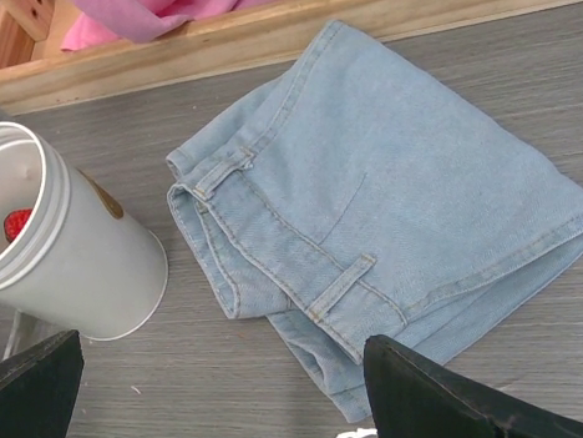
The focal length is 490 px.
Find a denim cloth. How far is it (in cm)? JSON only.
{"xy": [351, 205], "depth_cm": 35.1}
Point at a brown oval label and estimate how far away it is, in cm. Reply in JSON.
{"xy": [111, 204], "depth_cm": 34.1}
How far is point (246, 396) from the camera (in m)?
0.351
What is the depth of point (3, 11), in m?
0.519
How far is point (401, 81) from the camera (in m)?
0.355
